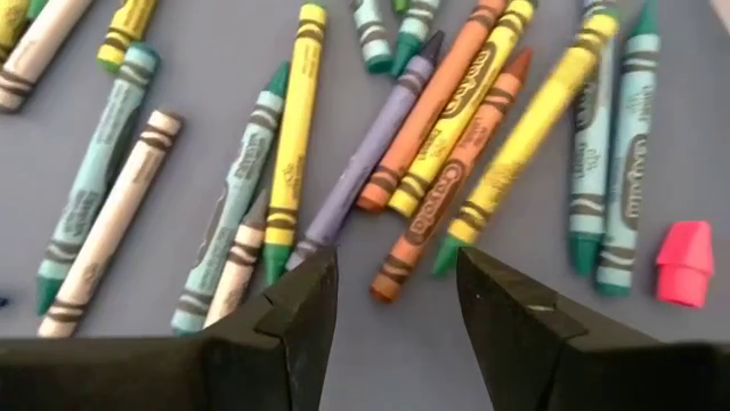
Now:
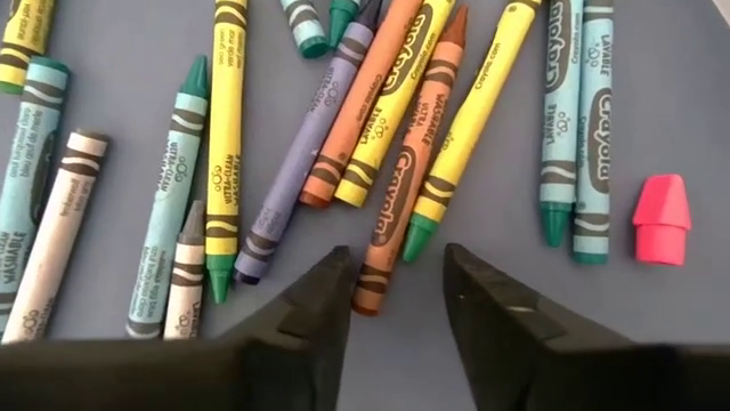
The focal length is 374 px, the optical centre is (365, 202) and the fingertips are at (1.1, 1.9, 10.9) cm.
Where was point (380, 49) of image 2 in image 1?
[443, 79]
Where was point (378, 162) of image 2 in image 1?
[431, 178]
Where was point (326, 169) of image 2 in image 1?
[386, 178]
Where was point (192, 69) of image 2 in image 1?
[277, 71]
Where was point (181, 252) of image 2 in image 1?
[243, 233]
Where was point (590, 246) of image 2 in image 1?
[614, 277]
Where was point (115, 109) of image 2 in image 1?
[196, 96]
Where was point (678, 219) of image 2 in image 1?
[701, 264]
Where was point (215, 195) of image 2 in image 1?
[284, 190]
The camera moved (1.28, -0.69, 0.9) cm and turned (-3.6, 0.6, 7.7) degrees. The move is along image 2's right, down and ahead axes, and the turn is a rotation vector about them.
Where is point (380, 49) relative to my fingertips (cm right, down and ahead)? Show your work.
Same point in image 1: (443, 79)
Lens distortion: small
Without the rotation = (443, 79) rotated by (3.6, -0.6, -7.7) degrees = (422, 43)
Parallax in x = 422 - 380 = 42 px
Pixels from centre = 422 - 365 = 57 px
Depth = (focal length * move right - pixels from centre * move ahead) / parallax = (374 * 1.28 - 57 * 0.9) / 42 = (478.72 - 51.3) / 42 = 427.42 / 42 = 10.2 cm
Right of the camera = (x - centre x) * depth / focal length = (380 - 365) * 10.2 / 374 = 0.4 cm
Down from the camera = (y - centre y) * depth / focal length = (49 - 202) * 10.2 / 374 = -4.2 cm
From the fingertips = (right, down, depth) - fingertips = (0.4, -4.2, 10.2) - (1.1, 1.9, 10.9) = (-0.7, -6.1, -0.7) cm
Between the fingers? no
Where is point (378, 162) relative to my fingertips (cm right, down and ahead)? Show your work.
Same point in image 1: (431, 178)
Lens distortion: small
Without the rotation = (431, 178) rotated by (3.6, -0.6, -7.7) degrees = (422, 146)
Parallax in x = 422 - 378 = 44 px
Pixels from centre = 422 - 365 = 57 px
Depth = (focal length * move right - pixels from centre * move ahead) / parallax = (374 * 1.28 - 57 * 0.9) / 44 = (478.72 - 51.3) / 44 = 427.42 / 44 = 9.7 cm
Right of the camera = (x - centre x) * depth / focal length = (378 - 365) * 9.7 / 374 = 0.3 cm
Down from the camera = (y - centre y) * depth / focal length = (162 - 202) * 9.7 / 374 = -1.0 cm
From the fingertips = (right, down, depth) - fingertips = (0.3, -1.0, 9.7) - (1.1, 1.9, 10.9) = (-0.8, -2.9, -1.2) cm
Between the fingers? no
